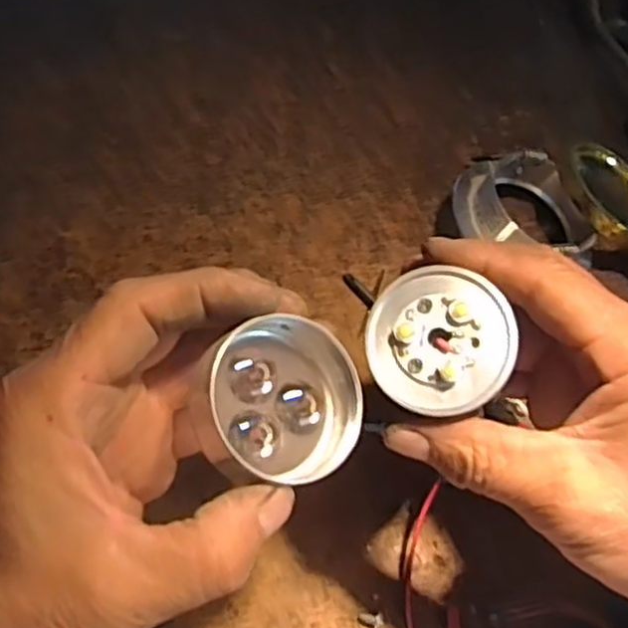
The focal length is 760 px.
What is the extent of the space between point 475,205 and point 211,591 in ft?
0.793

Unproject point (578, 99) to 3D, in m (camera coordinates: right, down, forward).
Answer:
(0.166, -0.135, 0.459)

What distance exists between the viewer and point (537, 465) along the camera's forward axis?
0.788 feet

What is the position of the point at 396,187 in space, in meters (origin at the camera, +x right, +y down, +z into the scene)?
(0.047, -0.072, 0.421)

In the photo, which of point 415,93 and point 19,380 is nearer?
point 19,380

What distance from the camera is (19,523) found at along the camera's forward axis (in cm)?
21.8

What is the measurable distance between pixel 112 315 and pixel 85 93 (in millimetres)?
255

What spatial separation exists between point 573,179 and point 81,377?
27.1cm

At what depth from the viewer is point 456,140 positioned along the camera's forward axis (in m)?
0.438

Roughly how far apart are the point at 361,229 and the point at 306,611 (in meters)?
0.193

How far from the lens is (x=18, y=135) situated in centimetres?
42.0

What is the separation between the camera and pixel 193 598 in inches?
8.57

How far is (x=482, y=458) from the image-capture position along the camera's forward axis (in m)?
0.246

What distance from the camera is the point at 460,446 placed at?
24.9 centimetres

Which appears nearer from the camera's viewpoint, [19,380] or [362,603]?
[19,380]

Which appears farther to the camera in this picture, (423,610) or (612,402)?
(423,610)

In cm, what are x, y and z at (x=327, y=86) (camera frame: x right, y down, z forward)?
(0.9, -13.8, 45.0)

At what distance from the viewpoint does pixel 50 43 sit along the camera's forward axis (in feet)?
1.491

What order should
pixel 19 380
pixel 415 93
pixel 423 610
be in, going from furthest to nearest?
pixel 415 93 → pixel 423 610 → pixel 19 380

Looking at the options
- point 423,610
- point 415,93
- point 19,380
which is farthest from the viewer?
point 415,93

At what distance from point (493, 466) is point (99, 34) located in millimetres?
358

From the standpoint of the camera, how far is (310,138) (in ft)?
1.416

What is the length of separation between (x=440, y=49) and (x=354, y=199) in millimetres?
129
